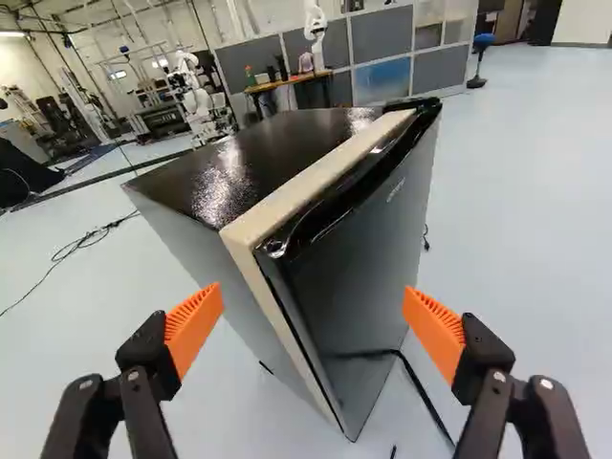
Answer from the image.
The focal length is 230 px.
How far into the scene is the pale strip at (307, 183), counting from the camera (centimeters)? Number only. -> 27
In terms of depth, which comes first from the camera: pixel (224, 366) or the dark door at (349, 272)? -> dark door at (349, 272)
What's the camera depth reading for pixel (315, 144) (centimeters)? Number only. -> 38
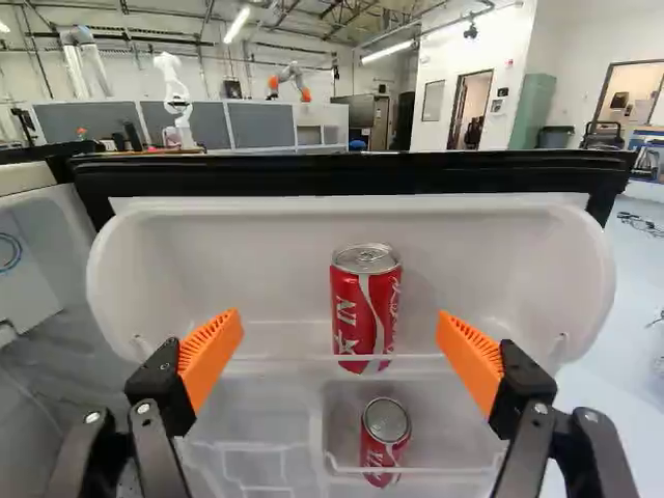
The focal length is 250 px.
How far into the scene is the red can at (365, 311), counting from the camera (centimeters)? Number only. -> 18
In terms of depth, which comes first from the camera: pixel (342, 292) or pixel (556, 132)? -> pixel (342, 292)
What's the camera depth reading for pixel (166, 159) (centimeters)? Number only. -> 20
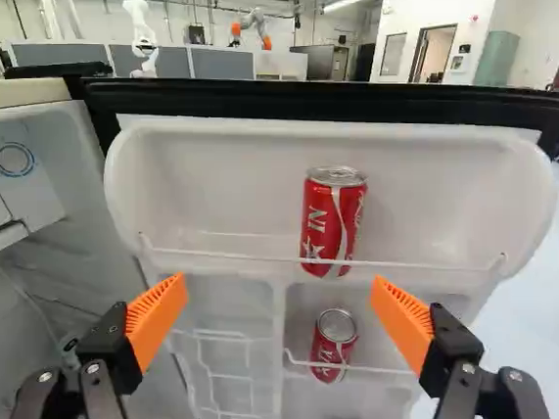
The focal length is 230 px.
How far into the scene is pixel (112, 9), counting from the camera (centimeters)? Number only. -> 592
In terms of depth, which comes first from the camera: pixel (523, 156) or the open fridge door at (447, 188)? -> pixel (523, 156)
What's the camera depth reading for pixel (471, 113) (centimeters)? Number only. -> 21
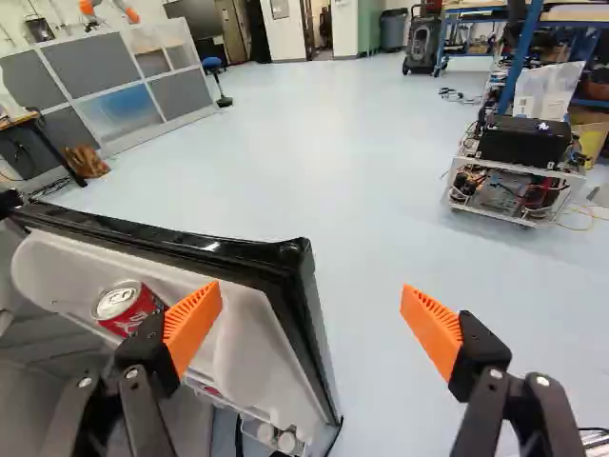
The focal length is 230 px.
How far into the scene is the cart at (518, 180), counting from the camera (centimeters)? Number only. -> 109
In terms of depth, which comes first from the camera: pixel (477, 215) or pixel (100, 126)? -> pixel (477, 215)
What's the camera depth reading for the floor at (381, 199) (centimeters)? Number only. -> 155
